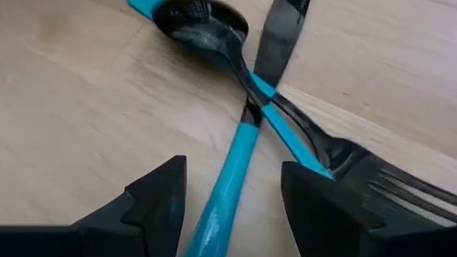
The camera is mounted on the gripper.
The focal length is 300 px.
**If you slide a card upward over the picture from the bottom, which of the fork at (390, 188) or the spoon at (199, 23) disappears later?**
The spoon.

**Is the fork at (390, 188)'s pixel column index in the image higher than the spoon at (199, 23)'s?**
Yes.

**From the wrist camera's view, on which side of the gripper, left or right, could another object sit while sharing the fork at (390, 188)'s side?**
Right.

